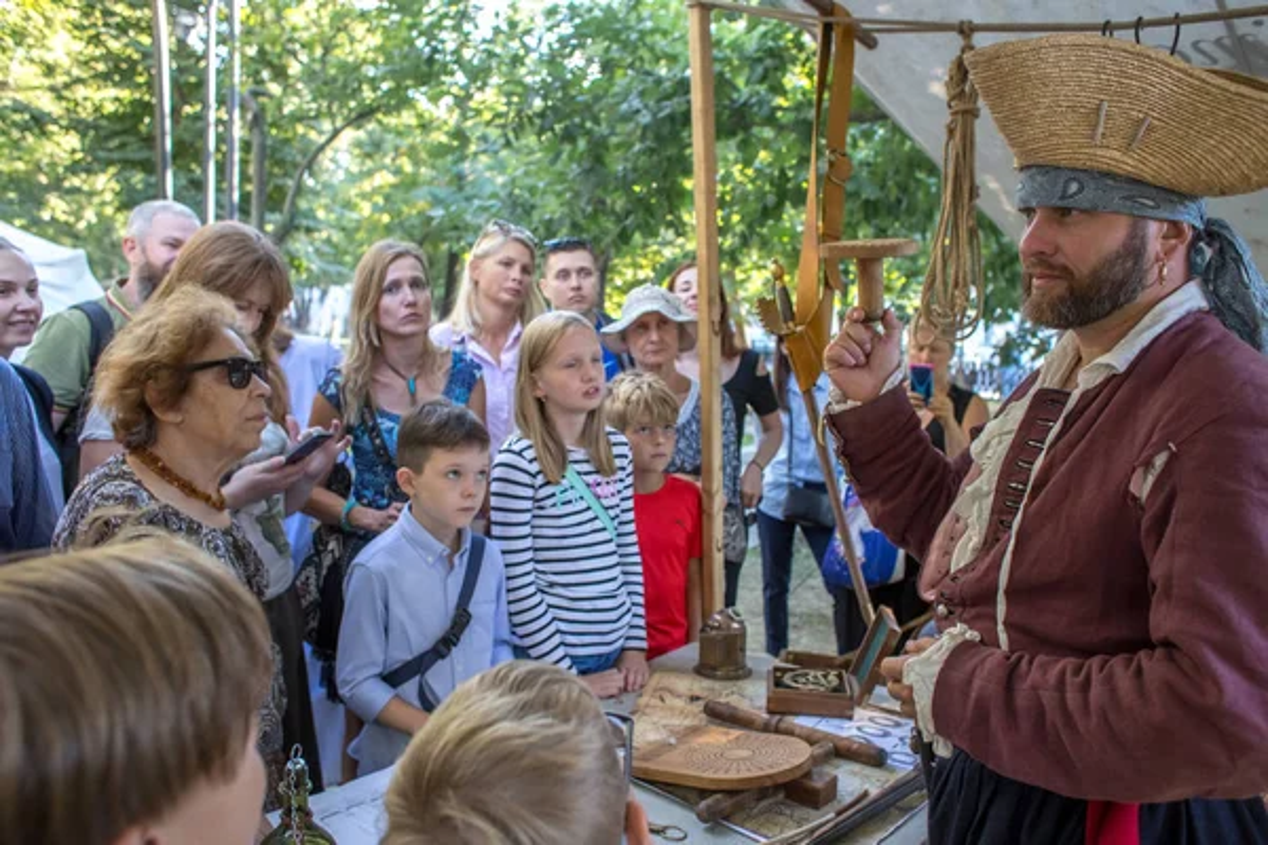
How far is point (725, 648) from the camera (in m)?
2.723
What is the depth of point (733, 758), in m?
2.012
